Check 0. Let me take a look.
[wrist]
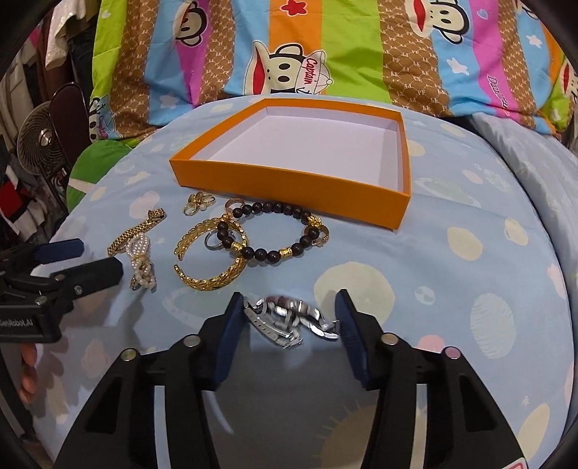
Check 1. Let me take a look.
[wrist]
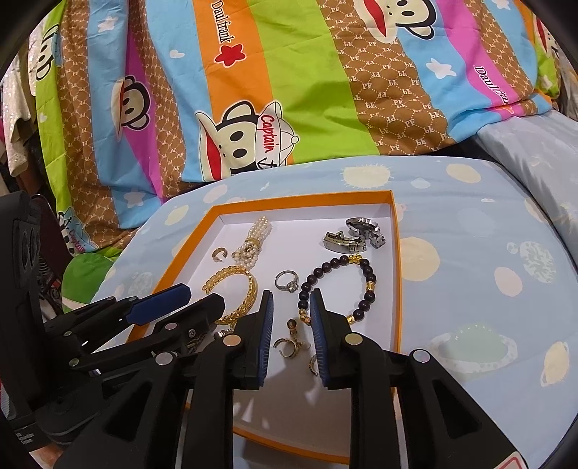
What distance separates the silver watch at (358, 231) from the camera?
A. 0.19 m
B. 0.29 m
A
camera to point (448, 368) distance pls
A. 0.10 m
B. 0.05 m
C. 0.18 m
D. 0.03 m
A
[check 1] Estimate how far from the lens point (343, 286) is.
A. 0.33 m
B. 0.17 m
B
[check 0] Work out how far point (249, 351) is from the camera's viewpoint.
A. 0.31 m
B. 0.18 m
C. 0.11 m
C
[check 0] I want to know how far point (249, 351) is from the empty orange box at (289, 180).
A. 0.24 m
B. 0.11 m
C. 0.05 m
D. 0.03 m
B
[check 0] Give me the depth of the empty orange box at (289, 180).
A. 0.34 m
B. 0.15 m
B
